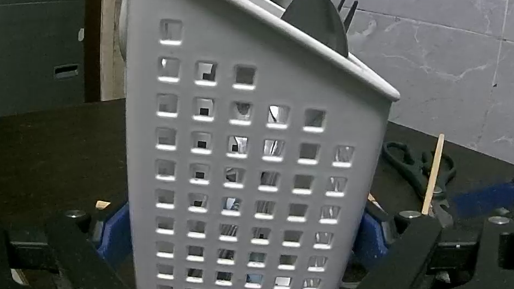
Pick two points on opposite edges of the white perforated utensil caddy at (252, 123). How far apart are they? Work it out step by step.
True size ≈ 6.5 cm
Opposite edges: (126, 125), (386, 122)
Size in pixels = √((386 − 126)² + (125 − 122)²) = 260 px
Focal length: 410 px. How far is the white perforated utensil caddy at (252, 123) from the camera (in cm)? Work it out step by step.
Depth = focal length × true size / size in pixels = 410 × 6.5 / 260 = 10.2 cm
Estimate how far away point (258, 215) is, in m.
0.108
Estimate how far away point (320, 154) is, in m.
0.100
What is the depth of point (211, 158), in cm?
10.2
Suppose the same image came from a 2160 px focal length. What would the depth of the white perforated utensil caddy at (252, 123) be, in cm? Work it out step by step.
Depth = focal length × true size / size in pixels = 2160 × 6.5 / 260 = 54.0 cm
